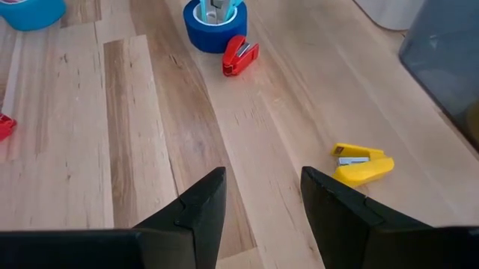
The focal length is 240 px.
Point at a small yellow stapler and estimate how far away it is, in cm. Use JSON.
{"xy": [364, 164], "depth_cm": 16.2}
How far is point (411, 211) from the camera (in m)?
0.16
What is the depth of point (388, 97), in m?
0.21
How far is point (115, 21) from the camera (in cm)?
26.4
